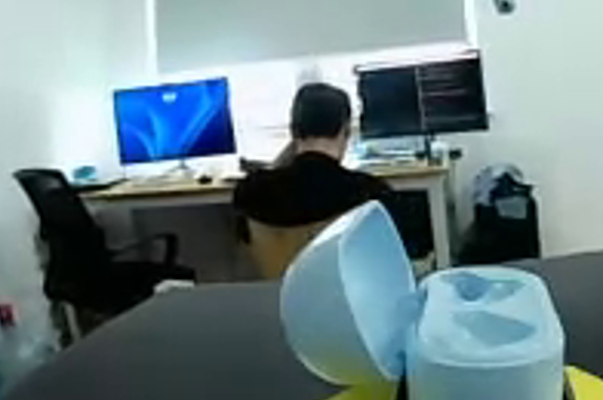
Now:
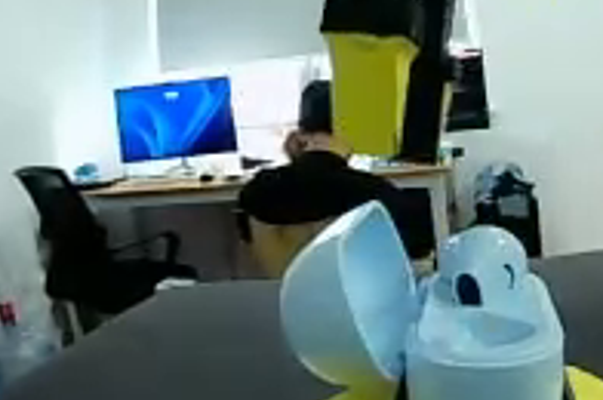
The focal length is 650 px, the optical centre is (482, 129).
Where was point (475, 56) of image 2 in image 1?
[473, 58]
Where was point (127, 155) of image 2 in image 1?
[126, 157]
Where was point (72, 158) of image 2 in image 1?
[70, 160]
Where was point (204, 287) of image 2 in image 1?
[203, 289]
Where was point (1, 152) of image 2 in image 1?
[0, 154]
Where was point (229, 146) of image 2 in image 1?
[227, 147]
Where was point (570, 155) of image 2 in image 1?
[568, 156]
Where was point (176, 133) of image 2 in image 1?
[175, 135]
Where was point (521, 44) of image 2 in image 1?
[519, 46]
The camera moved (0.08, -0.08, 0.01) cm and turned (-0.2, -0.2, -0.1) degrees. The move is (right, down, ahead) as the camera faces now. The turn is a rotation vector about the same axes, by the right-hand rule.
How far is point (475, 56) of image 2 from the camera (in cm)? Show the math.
In image 1: (473, 58)
Lens distortion: small
Without the rotation = (473, 58) rotated by (0.2, 0.2, 0.1) degrees = (475, 56)
Disparity in x = 475 − 475 = 0 px, too small to triangulate
Depth ≈ 268.4 cm
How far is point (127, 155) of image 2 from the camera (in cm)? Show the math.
In image 1: (126, 157)
Lens distortion: too large to triangulate
Depth ≈ 266.0 cm
